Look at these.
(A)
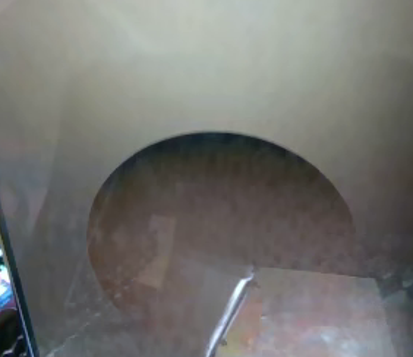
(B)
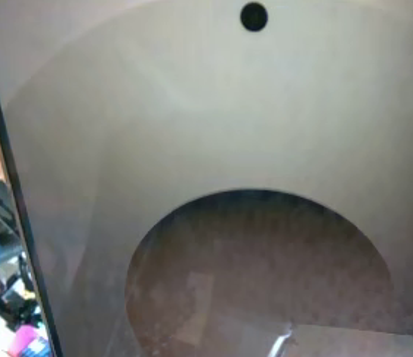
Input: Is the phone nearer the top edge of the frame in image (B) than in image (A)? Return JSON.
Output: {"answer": "no"}
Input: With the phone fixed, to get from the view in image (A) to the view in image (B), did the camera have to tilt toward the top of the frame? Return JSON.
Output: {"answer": "yes"}
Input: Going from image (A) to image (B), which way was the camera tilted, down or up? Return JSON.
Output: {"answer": "up"}
